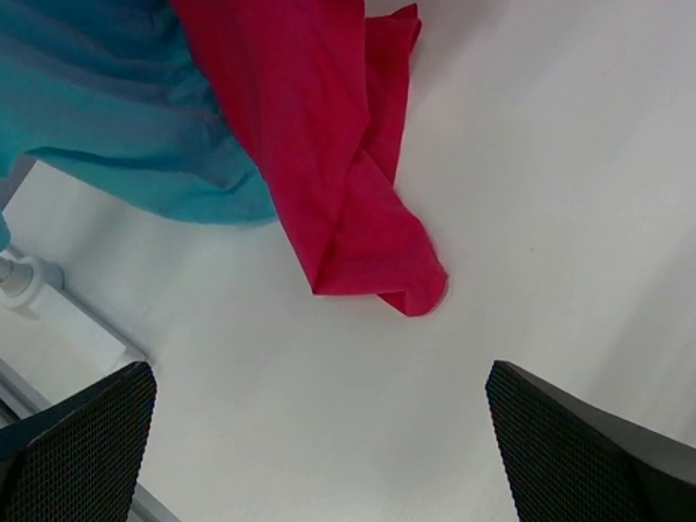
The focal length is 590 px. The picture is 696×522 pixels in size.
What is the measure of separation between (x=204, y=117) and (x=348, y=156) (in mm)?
140

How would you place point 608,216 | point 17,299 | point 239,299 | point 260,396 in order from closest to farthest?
point 608,216 → point 260,396 → point 239,299 → point 17,299

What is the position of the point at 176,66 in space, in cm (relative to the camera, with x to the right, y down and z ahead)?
(-15.1, -17.0, 52.0)

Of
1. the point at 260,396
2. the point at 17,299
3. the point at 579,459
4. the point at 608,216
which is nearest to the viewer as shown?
the point at 579,459

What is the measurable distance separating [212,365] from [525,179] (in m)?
0.268

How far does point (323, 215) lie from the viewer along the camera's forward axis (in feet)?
1.438

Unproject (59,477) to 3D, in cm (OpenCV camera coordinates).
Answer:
(-4.9, 3.6, 9.4)

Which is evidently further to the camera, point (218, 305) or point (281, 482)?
point (218, 305)

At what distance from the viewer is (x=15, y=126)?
0.331m

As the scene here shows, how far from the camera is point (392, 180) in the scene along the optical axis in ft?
1.487

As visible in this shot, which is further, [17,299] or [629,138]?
[17,299]

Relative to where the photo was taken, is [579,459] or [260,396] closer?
[579,459]

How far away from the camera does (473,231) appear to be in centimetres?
41.3

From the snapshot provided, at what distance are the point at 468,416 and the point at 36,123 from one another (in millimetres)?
312

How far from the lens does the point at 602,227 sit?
378 millimetres

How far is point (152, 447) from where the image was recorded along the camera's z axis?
1.436 feet

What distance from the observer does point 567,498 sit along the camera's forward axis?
10.2 cm

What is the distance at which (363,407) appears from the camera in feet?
1.270

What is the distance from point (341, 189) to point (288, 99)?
0.090 m

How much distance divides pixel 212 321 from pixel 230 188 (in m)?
0.112

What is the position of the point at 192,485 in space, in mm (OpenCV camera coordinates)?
(-113, 162, 411)

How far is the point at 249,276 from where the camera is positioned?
0.472 metres

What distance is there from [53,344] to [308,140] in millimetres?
303
